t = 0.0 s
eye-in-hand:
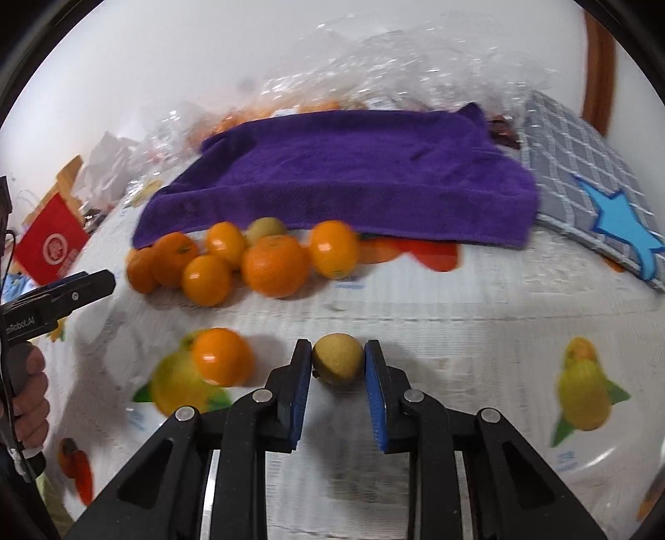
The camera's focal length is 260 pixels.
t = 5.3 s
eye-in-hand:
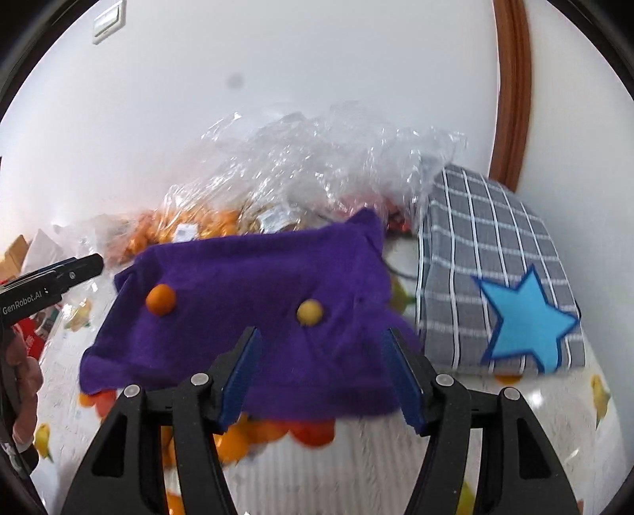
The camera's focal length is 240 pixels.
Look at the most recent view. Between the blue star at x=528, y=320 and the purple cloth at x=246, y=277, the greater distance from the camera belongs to the purple cloth.
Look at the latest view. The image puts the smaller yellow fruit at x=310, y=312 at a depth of 237 millimeters.
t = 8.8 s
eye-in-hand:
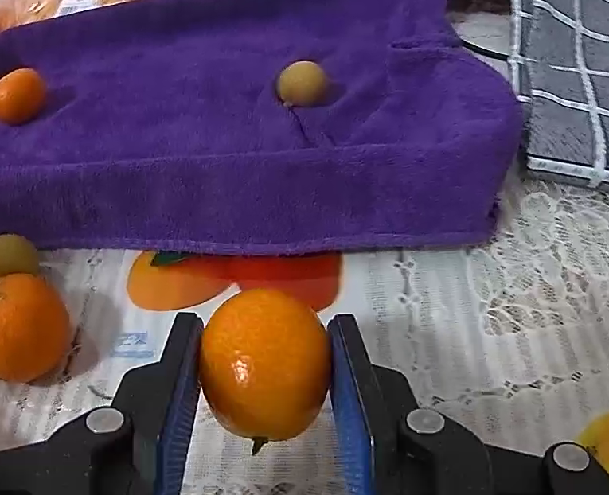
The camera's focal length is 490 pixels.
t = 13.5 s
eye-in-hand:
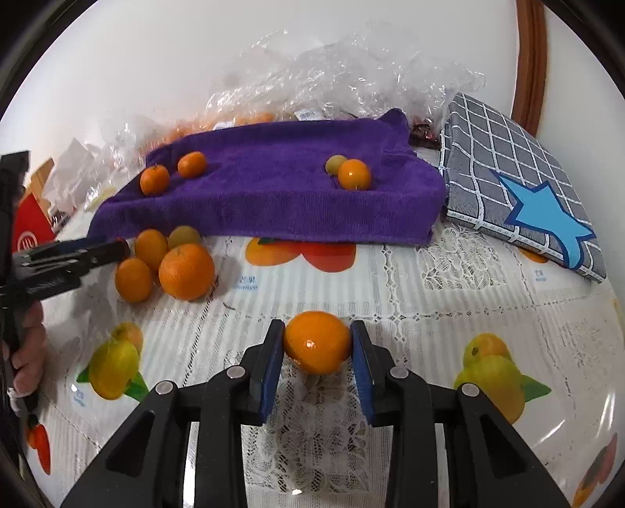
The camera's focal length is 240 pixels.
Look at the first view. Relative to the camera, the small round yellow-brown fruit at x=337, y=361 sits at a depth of 106 millimeters.
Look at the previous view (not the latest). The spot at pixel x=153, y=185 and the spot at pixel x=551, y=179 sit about 165 millimeters from each other.
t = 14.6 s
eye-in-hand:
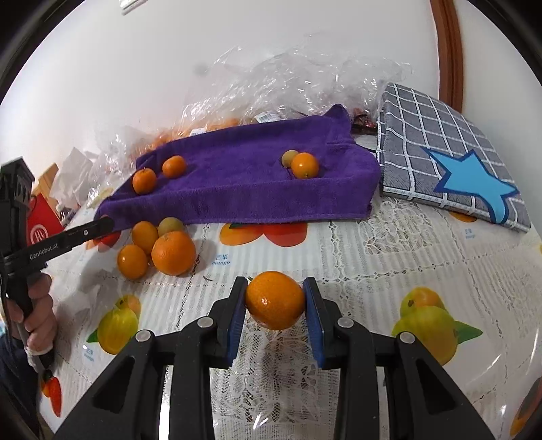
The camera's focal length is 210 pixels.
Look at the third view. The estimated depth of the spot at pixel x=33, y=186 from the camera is 181 millimeters.
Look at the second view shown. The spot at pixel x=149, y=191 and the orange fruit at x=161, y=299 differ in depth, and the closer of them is the orange fruit at x=161, y=299.
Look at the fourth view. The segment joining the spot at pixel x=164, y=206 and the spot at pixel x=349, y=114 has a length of 294 millimeters.
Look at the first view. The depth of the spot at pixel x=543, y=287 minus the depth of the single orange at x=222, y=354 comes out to 24 millimeters.
